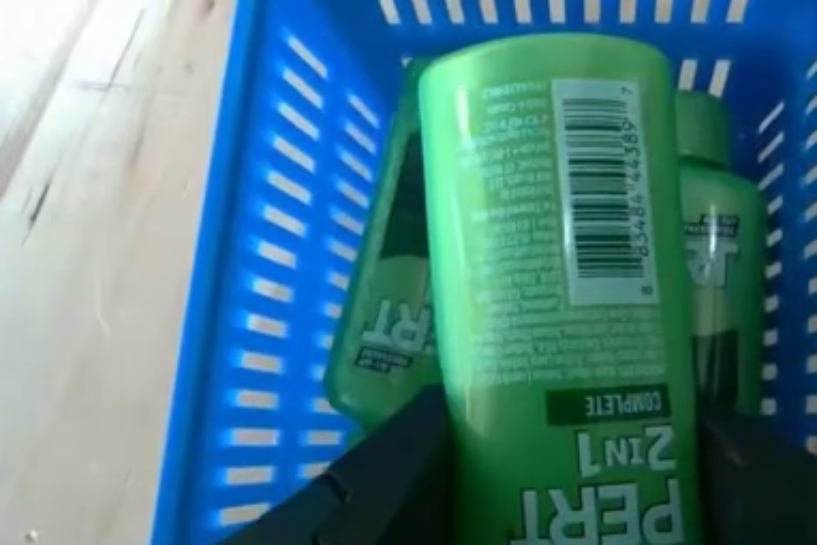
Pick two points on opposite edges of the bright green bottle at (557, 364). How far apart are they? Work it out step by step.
Real size ≈ 3.3 cm
Endpoints: (442, 371), (692, 358)
Size in the image = √((692 - 442)² + (371 - 358)²) = 250 px
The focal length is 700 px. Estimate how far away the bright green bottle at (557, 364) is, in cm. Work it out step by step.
Distance = focal length × real size / size in the image = 700 × 3.3 / 250 = 9.2 cm
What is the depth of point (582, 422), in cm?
8.6
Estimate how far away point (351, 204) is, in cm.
15.4
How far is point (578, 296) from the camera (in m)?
0.087
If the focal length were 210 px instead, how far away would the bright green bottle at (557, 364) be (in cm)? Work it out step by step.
Distance = focal length × real size / size in the image = 210 × 3.3 / 250 = 2.8 cm
